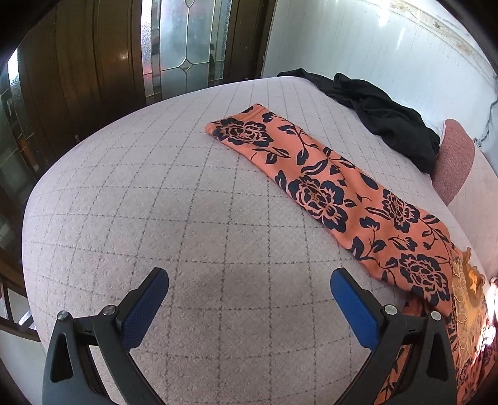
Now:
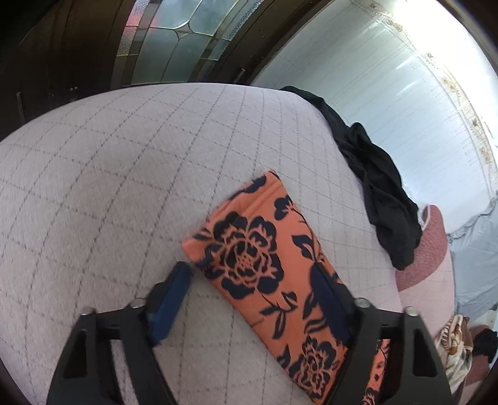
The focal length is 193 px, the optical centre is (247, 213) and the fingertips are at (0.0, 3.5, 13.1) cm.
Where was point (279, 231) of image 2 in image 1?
[268, 126]
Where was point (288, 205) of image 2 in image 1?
[272, 115]
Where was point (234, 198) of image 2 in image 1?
[233, 115]
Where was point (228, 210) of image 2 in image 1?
[229, 117]
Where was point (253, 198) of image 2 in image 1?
[246, 115]
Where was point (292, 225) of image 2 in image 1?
[277, 123]
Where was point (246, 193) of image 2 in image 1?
[241, 113]
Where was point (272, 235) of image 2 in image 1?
[262, 127]
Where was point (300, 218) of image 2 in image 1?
[283, 119]
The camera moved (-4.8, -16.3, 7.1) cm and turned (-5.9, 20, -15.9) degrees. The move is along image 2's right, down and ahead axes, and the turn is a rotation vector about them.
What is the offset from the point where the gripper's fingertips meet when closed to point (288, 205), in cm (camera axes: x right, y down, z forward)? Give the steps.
Match in image 1: (272, 115)
Lens distortion: too large to triangulate
Estimated depth ≈ 18.1 cm
Right of the camera = (x - centre x) × depth / focal length = (288 - 247) × 18.1 / 193 = 3.8 cm
Down from the camera = (y - centre y) × depth / focal length = (205 - 213) × 18.1 / 193 = -0.8 cm
Offset = (right, down, depth) - fingertips = (3.8, -0.8, 18.1) - (0.0, 3.5, 13.1) = (3.8, -4.3, 5.0) cm
Would the fingertips close on that exact spot? no
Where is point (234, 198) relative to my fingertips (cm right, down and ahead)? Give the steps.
Match in image 1: (233, 115)
Lens distortion: too large to triangulate
Estimated depth ≈ 14.8 cm
Right of the camera = (x - centre x) × depth / focal length = (234 - 247) × 14.8 / 193 = -1.0 cm
Down from the camera = (y - centre y) × depth / focal length = (198 - 213) × 14.8 / 193 = -1.2 cm
Offset = (right, down, depth) - fingertips = (-1.0, -1.2, 14.8) - (0.0, 3.5, 13.1) = (-1.0, -4.7, 1.7) cm
Would the fingertips close on that exact spot? no
